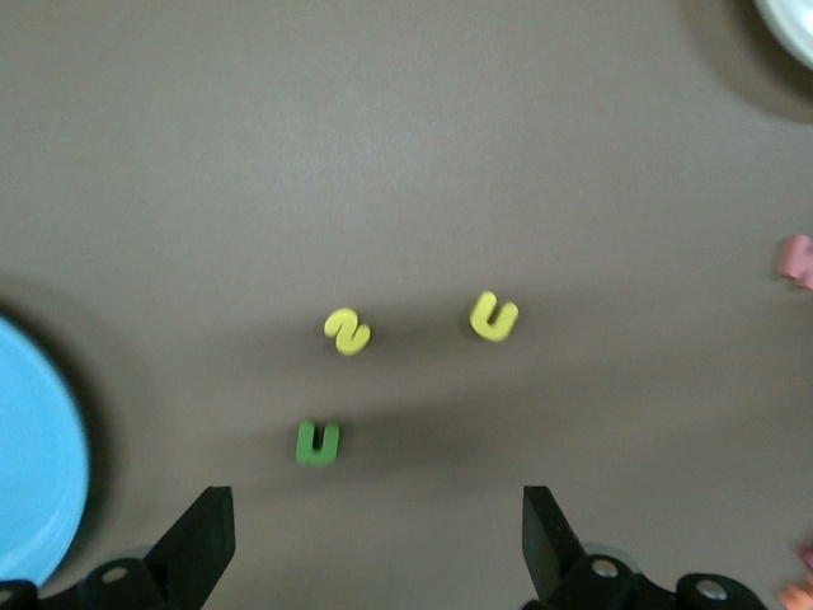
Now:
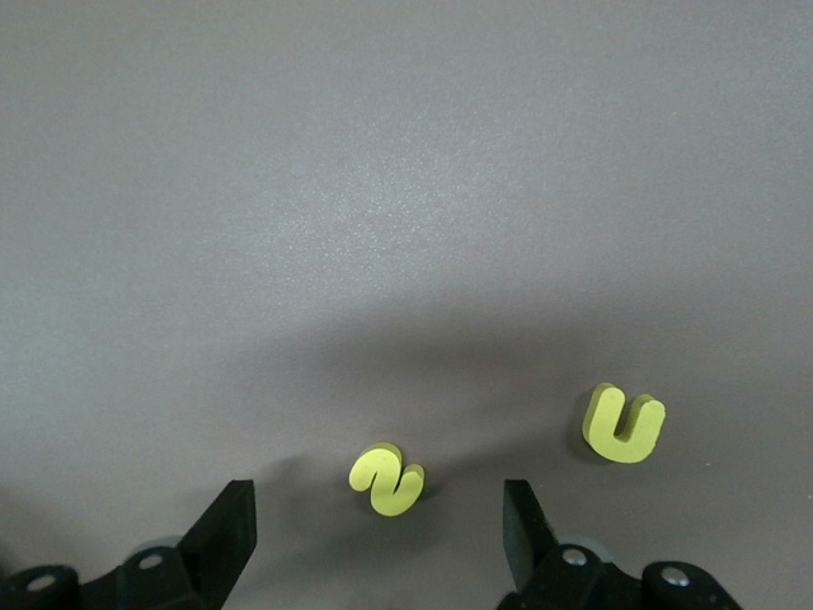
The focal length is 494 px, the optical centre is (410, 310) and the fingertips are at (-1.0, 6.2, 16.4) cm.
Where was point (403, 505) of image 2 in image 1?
[357, 348]
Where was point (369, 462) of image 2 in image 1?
[337, 315]
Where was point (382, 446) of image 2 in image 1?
[347, 309]
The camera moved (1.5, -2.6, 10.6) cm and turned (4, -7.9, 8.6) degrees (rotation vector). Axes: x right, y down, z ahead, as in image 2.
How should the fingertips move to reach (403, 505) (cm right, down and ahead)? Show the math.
Same point in image 1: (357, 348)
Lens distortion: small
Without the rotation = (357, 348) rotated by (-4, 7.9, -8.6) degrees = (434, 385)
Disparity in y = 385 - 505 = -120 px
Pixels from centre = 385 - 310 = 75 px
Depth = (focal length · move down - pixels from centre · move ahead) / disparity = (494 · (-2.6) - 75 · 10.6) / (-120) = (-1284.4 - 795) / (-120) = -2079.4 / (-120) = 17.3 cm
Right of the camera = (x - centre x) · depth / focal length = (403 - 410) · 17.3 / 494 = -0.2 cm
Down from the camera = (y - centre y) · depth / focal length = (505 - 310) · 17.3 / 494 = 6.8 cm
Offset = (right, down, depth) - fingertips = (-0.2, 6.8, 17.3) - (-1.0, 6.2, 16.4) = (0.8, 0.6, 0.9) cm
Between the fingers? maybe
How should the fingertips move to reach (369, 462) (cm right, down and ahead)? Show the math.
Same point in image 1: (337, 315)
Lens distortion: small
Without the rotation = (337, 315) rotated by (-4, 7.9, -8.6) degrees = (409, 355)
Disparity in y = 355 - 462 = -107 px
Pixels from centre = 355 - 310 = 45 px
Depth = (focal length · move down - pixels from centre · move ahead) / disparity = (494 · (-2.6) - 45 · 10.6) / (-107) = (-1284.4 - 477) / (-107) = -1761.4 / (-107) = 16.5 cm
Right of the camera = (x - centre x) · depth / focal length = (369 - 410) · 16.5 / 494 = -1.4 cm
Down from the camera = (y - centre y) · depth / focal length = (462 - 310) · 16.5 / 494 = 5.1 cm
Offset = (right, down, depth) - fingertips = (-1.4, 5.1, 16.5) - (-1.0, 6.2, 16.4) = (-0.4, -1.1, 0.1) cm
Between the fingers? maybe
